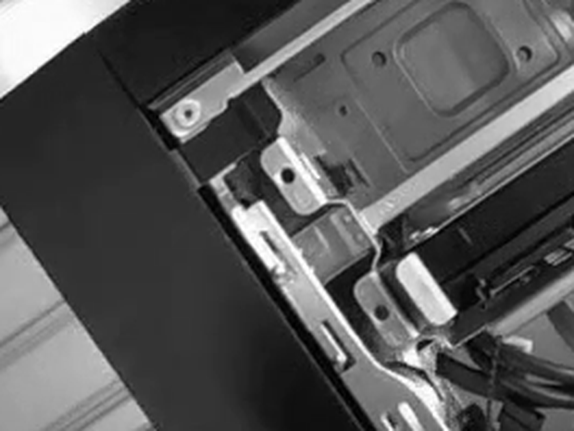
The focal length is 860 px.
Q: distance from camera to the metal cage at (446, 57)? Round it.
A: 33 centimetres.
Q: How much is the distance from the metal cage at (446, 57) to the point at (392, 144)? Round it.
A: 4 centimetres.
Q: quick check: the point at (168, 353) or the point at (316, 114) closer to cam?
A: The point at (168, 353).
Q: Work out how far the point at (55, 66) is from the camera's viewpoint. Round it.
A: 18 centimetres.
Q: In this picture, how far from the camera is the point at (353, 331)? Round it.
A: 18 centimetres.
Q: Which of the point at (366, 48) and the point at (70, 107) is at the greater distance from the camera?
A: The point at (366, 48).
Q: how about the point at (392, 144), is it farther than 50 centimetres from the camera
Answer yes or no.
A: No.
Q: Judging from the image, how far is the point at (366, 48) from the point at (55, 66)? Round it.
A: 18 centimetres.
